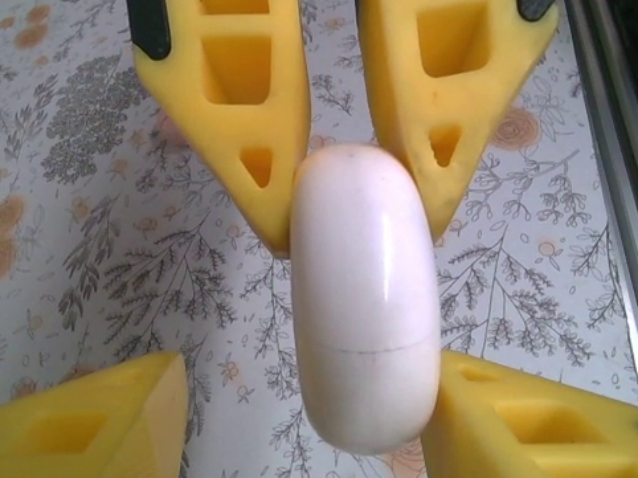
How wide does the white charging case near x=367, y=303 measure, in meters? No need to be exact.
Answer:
0.02 meters wide.
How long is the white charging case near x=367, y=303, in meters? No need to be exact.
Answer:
I make the white charging case near x=367, y=303 about 0.04 meters.
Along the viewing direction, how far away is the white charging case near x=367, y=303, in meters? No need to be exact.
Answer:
Roughly 0.06 meters.
